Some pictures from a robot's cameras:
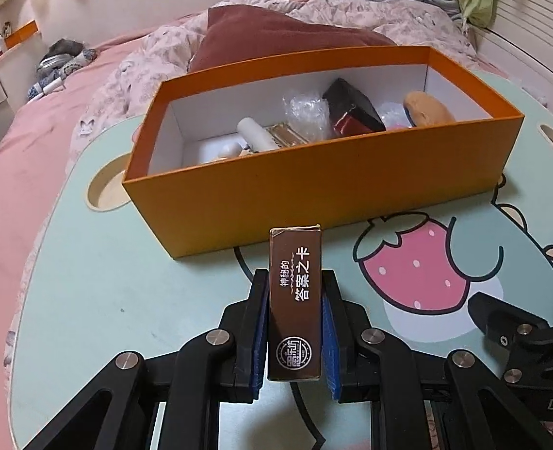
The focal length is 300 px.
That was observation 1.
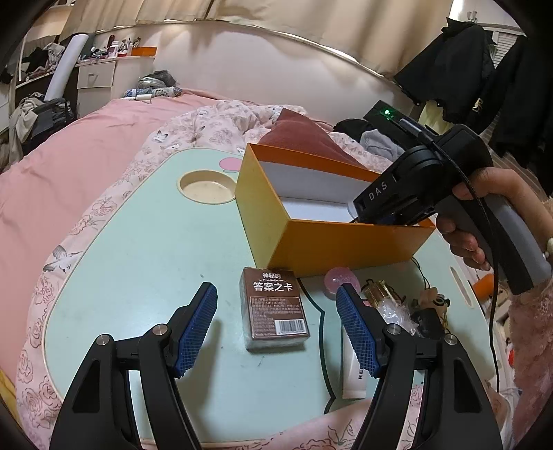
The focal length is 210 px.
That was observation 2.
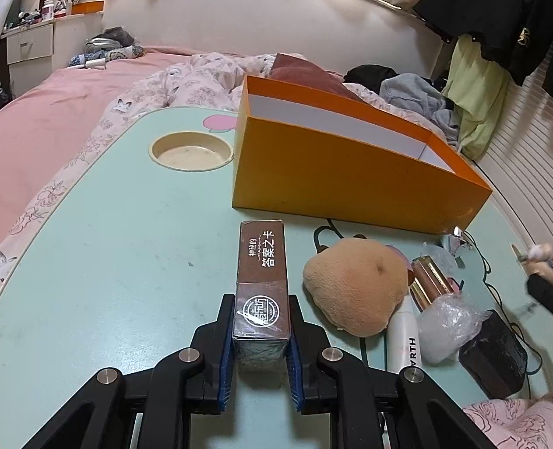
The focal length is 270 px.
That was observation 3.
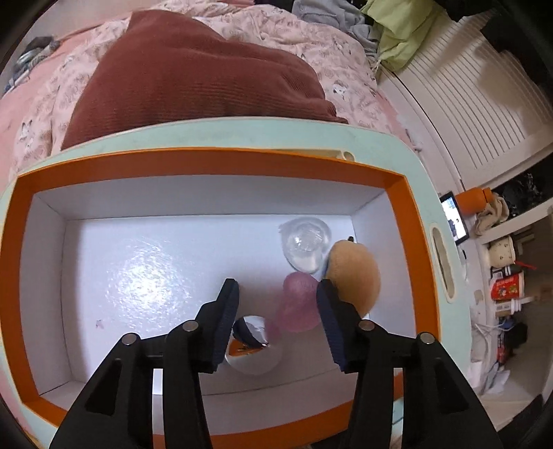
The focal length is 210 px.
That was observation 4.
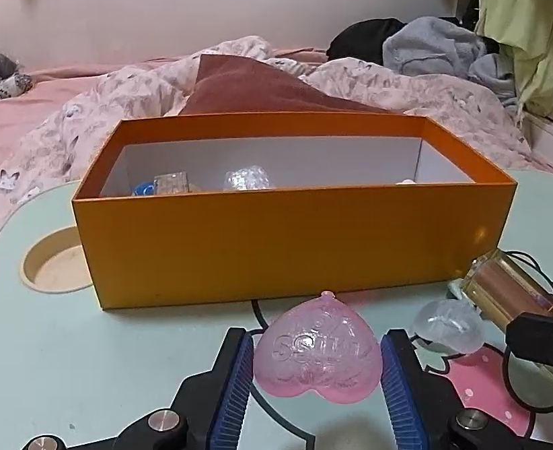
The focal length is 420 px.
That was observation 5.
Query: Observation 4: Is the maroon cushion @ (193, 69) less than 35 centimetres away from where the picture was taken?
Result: yes
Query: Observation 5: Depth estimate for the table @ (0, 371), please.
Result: It's 16.9 centimetres away.
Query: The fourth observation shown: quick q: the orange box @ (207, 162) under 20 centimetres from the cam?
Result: yes
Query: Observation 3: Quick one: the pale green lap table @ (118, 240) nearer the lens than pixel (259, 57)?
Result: yes
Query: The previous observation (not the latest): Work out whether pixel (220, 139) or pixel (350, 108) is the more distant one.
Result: Pixel (350, 108) sits farther back.
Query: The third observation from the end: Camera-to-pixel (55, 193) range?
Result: Somewhere near 21.3 centimetres.
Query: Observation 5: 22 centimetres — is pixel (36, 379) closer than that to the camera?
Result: yes
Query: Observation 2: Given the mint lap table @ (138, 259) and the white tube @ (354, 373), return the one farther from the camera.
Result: The mint lap table is the farther one.
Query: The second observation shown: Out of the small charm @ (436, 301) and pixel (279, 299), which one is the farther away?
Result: The small charm @ (436, 301) sits farther back.
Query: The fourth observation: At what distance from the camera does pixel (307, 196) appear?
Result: It's 13.2 centimetres away.
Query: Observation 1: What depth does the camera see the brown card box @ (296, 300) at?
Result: Roughly 10.2 centimetres from the viewpoint.
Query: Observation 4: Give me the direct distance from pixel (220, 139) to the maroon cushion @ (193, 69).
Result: They're about 7.9 centimetres apart.
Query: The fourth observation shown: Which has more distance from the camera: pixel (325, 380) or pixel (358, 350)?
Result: Pixel (325, 380) is further away.
